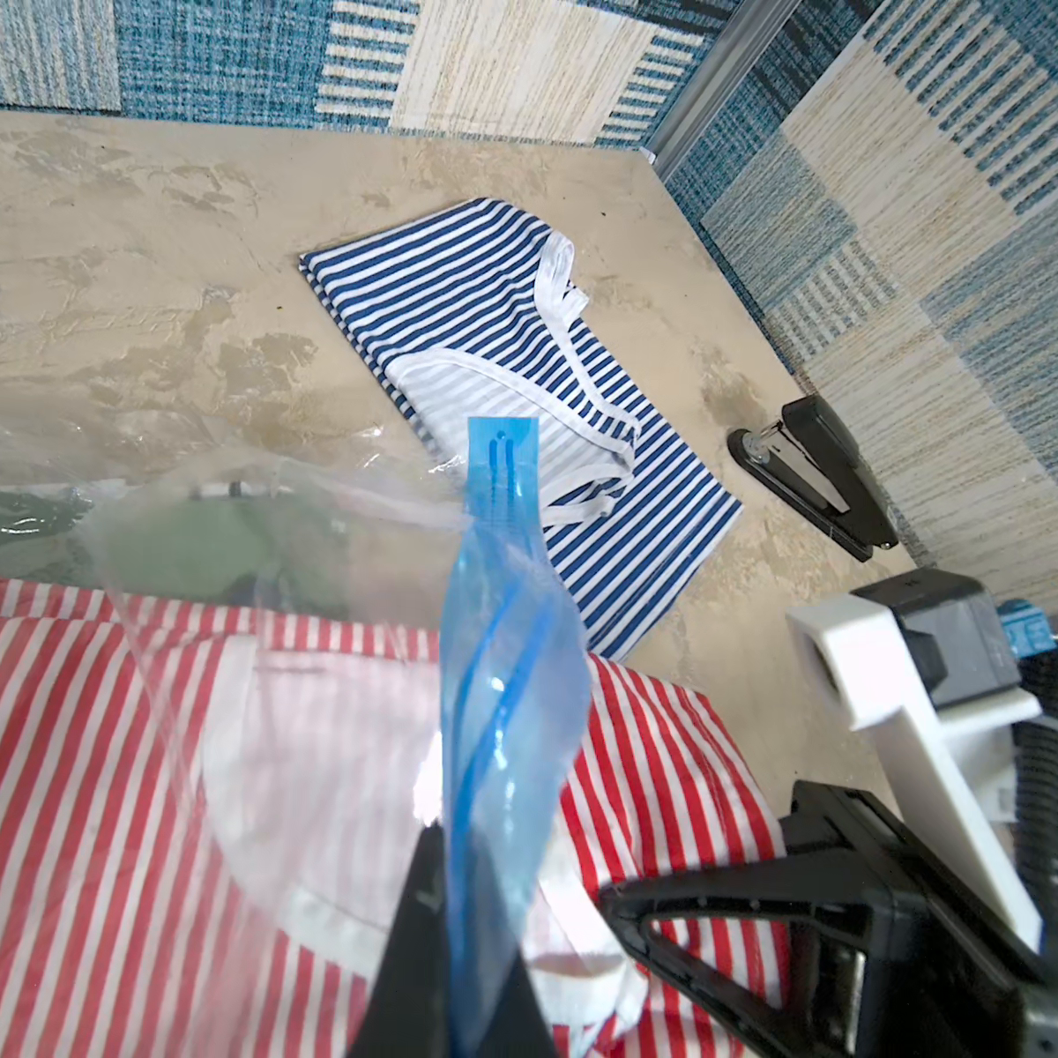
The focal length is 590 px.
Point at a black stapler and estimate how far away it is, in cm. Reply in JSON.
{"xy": [801, 457], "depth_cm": 46.7}
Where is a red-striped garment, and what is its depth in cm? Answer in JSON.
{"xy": [8, 905], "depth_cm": 18.5}
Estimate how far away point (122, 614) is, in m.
0.25
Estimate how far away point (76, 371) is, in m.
0.30
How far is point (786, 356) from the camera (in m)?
0.62
